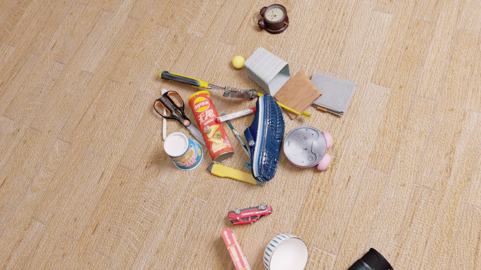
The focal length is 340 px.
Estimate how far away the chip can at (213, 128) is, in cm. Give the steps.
Opposite edges: (195, 92), (225, 160)
Real span across the view ≈ 21.9 cm
Span in the image = sqrt((225 - 195)^2 + (160 - 92)^2) = 74 px
Distance from the camera = focal length * real span / span in the image = 340 * 21.9 / 74 = 100.6 cm
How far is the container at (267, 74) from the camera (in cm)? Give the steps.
Opposite edges: (251, 54), (284, 83)
Real span across the view ≈ 13.3 cm
Span in the image = sqrt((284 - 251)^2 + (83 - 54)^2) = 44 px
Distance from the camera = focal length * real span / span in the image = 340 * 13.3 / 44 = 102.8 cm
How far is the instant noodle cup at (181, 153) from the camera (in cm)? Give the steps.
Opposite edges: (171, 133), (196, 167)
Real span across the view ≈ 12.0 cm
Span in the image = sqrt((196 - 171)^2 + (167 - 133)^2) = 42 px
Distance from the camera = focal length * real span / span in the image = 340 * 12.0 / 42 = 97.1 cm
